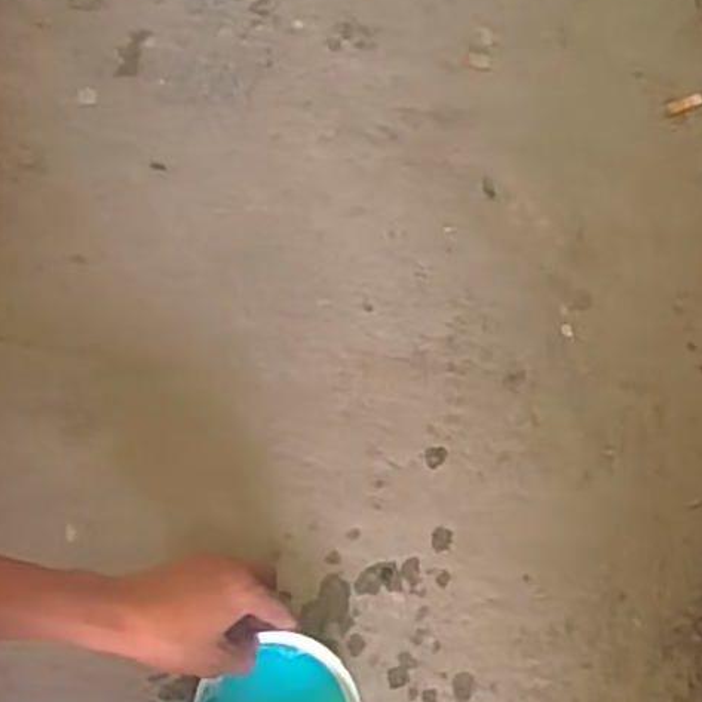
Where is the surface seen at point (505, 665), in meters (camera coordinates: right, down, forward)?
(0.121, 0.246, 0.750)

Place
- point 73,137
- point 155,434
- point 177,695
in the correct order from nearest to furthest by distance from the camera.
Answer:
1. point 177,695
2. point 155,434
3. point 73,137

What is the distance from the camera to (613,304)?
89.5 centimetres

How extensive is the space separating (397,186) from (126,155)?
246 mm

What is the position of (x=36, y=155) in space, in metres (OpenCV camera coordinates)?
(-0.276, -0.171, 0.846)

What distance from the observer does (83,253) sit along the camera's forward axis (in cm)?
82.3

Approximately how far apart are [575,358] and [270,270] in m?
0.277

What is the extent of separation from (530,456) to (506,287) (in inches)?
6.21

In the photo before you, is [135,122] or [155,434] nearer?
[155,434]

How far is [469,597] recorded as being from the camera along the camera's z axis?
30.14 inches

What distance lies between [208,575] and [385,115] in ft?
1.625

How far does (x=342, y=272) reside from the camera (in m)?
0.860

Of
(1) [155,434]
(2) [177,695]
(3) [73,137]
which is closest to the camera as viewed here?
(2) [177,695]

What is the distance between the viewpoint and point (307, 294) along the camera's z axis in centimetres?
84.1

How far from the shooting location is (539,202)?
0.920m

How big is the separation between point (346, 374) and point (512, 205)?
0.237 metres

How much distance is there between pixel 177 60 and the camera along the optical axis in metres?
0.923

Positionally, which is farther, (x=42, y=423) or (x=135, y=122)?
(x=135, y=122)

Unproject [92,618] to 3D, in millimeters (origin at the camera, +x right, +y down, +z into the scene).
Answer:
(-161, 166, 582)

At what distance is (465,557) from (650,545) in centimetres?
15.8

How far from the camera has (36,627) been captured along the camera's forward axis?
0.566 meters

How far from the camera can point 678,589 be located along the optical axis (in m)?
0.796

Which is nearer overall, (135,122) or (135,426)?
(135,426)
